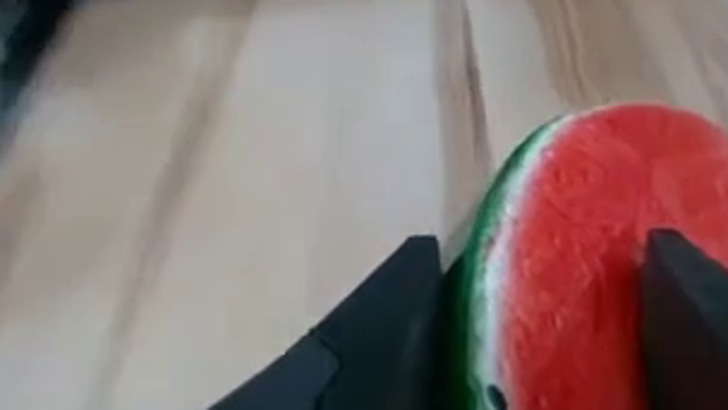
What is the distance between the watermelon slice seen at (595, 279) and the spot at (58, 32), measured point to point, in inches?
9.8

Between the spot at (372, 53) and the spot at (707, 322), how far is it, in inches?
6.8

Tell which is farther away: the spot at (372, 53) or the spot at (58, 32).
spot at (58, 32)

